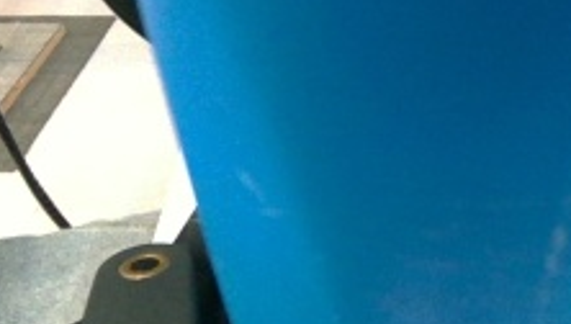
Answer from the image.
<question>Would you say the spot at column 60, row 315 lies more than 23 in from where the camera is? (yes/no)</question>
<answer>no</answer>
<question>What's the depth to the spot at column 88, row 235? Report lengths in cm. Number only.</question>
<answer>37.7</answer>
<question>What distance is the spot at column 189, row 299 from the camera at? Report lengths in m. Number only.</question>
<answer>0.076</answer>
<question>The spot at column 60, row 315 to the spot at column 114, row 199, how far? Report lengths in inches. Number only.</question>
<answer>35.4</answer>
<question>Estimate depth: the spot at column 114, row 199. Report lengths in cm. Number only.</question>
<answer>120.5</answer>
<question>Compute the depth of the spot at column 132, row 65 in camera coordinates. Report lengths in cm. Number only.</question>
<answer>155.3</answer>
